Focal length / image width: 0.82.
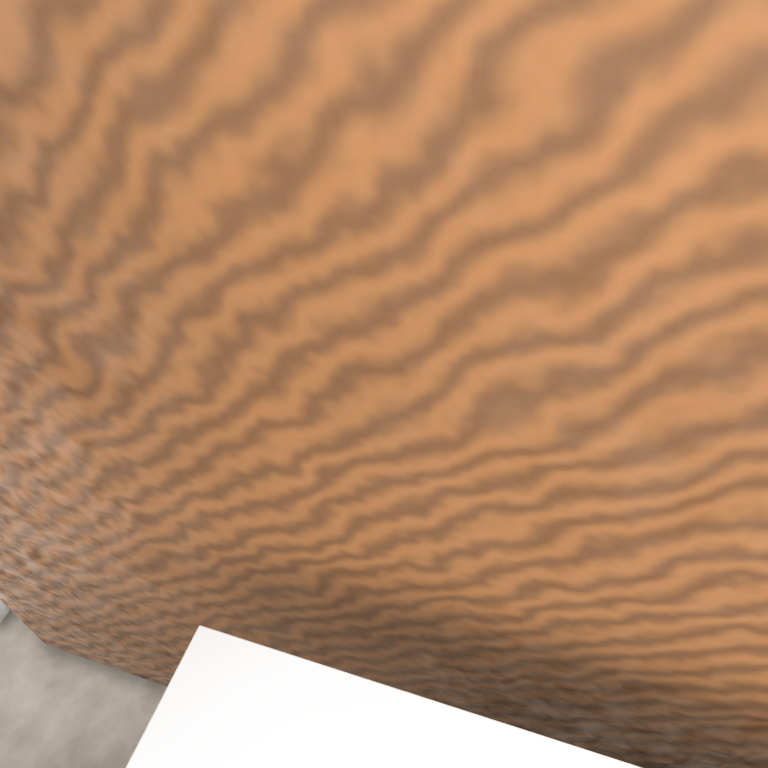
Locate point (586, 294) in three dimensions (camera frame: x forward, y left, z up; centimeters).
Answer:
(35.5, -11.3, 5.0)

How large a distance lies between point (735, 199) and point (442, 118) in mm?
142

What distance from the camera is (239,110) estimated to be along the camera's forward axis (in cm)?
33.9

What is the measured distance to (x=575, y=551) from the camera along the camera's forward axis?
0.54 meters

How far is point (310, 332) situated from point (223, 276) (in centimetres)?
7.0

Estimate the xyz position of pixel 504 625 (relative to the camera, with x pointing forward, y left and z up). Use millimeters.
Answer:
(675, -128, -257)

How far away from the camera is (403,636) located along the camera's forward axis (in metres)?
0.78

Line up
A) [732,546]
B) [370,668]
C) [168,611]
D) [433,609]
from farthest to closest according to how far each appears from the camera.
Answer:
1. [168,611]
2. [370,668]
3. [433,609]
4. [732,546]

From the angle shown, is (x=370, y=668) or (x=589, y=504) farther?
(x=370, y=668)

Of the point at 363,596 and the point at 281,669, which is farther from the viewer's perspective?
the point at 363,596

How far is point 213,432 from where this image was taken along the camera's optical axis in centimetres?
57.6

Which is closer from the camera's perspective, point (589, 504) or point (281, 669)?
point (589, 504)

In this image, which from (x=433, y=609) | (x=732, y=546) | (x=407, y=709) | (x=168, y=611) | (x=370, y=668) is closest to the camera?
(x=732, y=546)

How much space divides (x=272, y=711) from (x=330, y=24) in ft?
1.68

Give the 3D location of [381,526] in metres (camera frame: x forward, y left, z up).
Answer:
(0.605, 0.002, -0.136)

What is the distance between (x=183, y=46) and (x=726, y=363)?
0.34 meters

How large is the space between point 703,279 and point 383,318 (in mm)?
187

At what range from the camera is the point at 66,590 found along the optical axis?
1.07m

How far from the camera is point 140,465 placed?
2.185ft

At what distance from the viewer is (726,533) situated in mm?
463

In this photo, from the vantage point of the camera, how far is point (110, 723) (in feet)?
4.31

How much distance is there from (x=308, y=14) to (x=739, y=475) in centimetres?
37.6

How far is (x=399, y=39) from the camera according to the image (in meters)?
0.29
